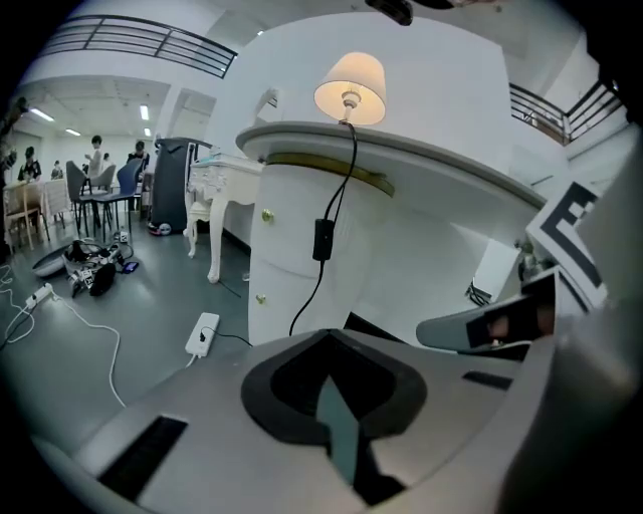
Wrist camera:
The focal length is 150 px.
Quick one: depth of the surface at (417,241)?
From the lens, the surface at (417,241) is about 25.1 inches away.
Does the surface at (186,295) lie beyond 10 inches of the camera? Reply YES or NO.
YES
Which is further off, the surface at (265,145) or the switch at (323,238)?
Measured from the camera, the farther of the surface at (265,145) and the switch at (323,238) is the surface at (265,145).
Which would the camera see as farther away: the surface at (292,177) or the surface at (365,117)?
Of the surface at (292,177) and the surface at (365,117), the one with the larger depth is the surface at (365,117).
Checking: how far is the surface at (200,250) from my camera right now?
The distance between the lens and the surface at (200,250) is 46.8 inches.
